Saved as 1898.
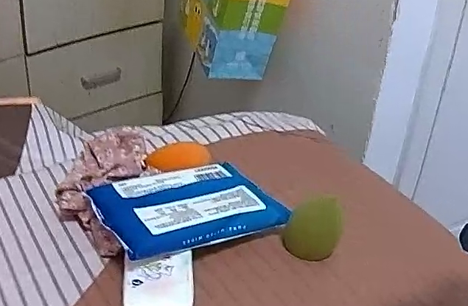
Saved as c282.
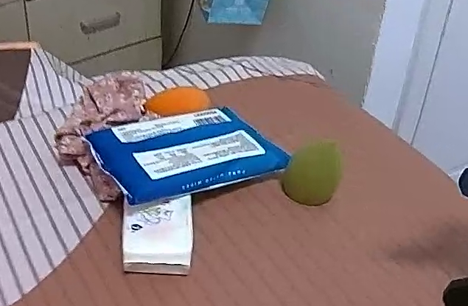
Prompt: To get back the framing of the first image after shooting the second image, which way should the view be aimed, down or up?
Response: up

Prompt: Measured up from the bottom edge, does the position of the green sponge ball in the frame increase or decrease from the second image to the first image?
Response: decrease

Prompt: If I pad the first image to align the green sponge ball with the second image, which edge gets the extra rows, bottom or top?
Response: bottom

